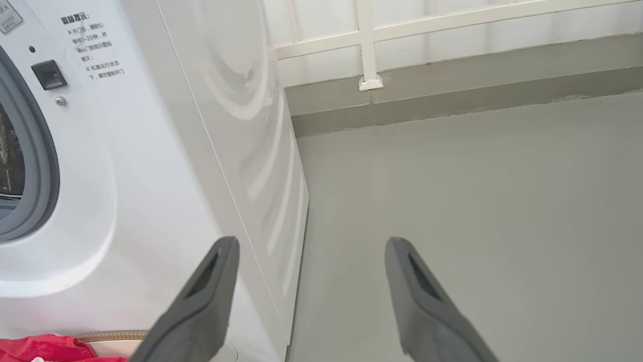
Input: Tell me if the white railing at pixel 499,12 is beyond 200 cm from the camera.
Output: no
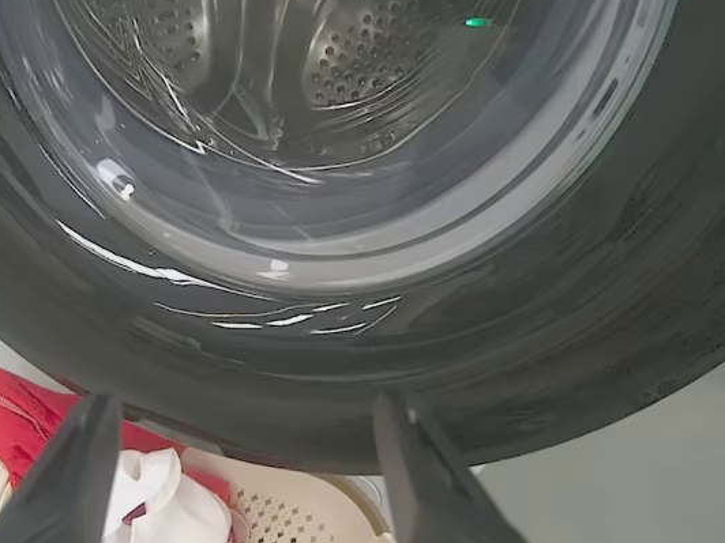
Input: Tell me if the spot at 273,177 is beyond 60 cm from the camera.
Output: no
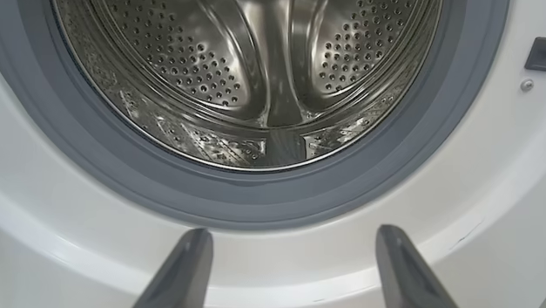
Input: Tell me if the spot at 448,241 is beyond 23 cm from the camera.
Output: yes
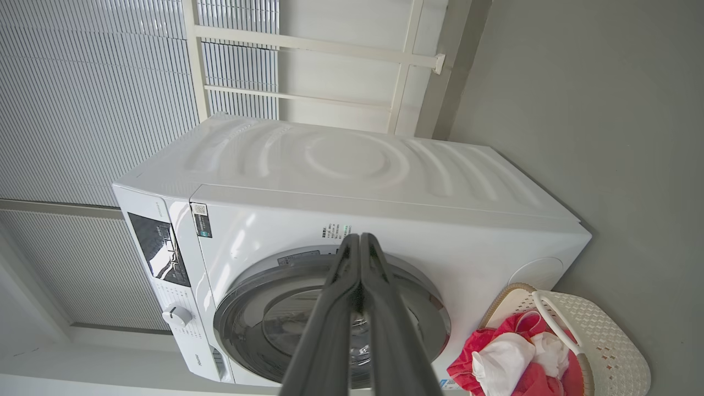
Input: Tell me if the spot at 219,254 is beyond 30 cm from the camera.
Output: yes
